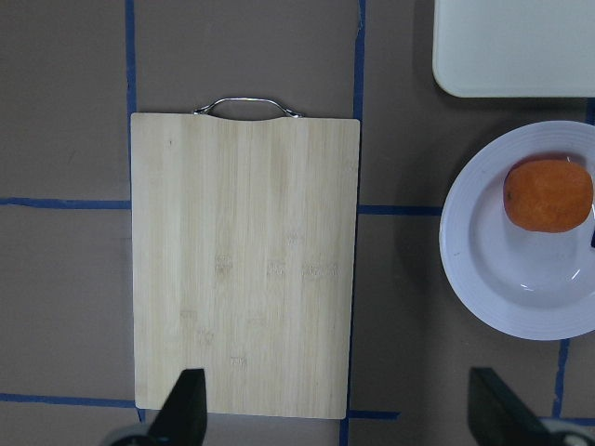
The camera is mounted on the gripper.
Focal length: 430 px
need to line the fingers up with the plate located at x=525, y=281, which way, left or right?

Easy: right.

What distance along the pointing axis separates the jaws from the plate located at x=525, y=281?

Roughly 0.298 metres ahead of the tips.

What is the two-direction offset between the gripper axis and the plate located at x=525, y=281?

You'd move 0.230 metres to the right and 0.035 metres down.

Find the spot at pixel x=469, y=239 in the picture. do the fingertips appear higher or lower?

In the picture, the fingertips appear lower than the spot at pixel x=469, y=239.

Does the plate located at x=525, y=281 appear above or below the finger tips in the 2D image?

The plate located at x=525, y=281 appears above the finger tips in the 2D image.

